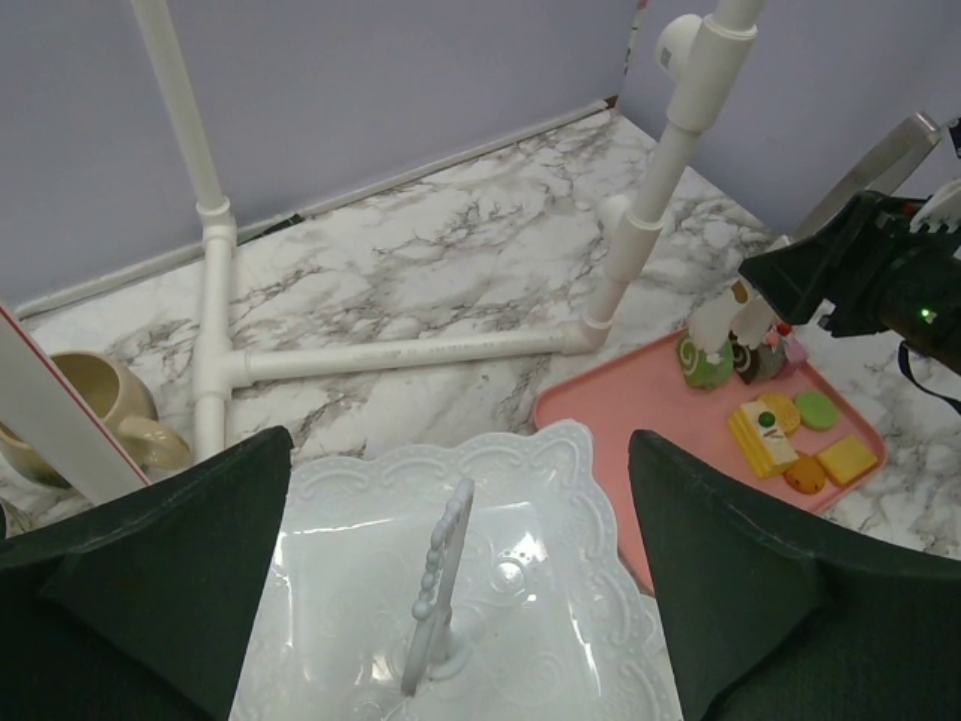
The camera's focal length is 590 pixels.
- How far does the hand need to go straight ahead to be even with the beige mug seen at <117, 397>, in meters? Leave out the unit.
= 0.178
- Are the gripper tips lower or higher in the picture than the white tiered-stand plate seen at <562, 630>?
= higher
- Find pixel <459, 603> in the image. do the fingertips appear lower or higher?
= higher
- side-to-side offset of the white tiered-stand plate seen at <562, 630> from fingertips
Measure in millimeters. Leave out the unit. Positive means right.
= 34
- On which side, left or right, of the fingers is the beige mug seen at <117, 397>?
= left
